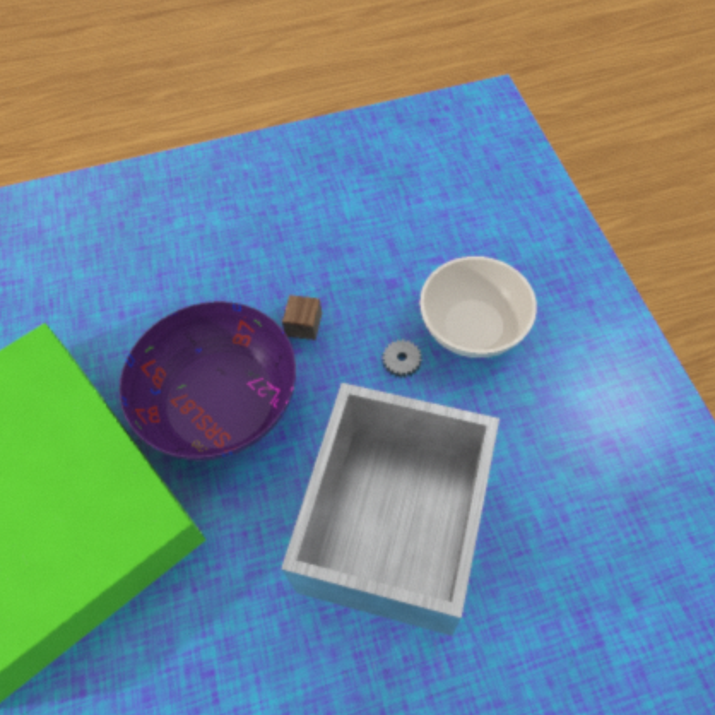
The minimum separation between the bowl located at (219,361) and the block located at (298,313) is 17 mm.
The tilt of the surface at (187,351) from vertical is 41°.
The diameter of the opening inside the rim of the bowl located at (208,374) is 141 mm.
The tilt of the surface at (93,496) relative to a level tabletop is 0°.
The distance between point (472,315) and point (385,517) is 206 mm.
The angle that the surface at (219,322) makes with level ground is 62°.
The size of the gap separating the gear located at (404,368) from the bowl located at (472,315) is 18 mm.
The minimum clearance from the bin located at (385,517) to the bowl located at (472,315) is 74 mm.
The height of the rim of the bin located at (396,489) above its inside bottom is 74 mm.
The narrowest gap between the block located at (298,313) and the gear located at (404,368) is 64 mm.
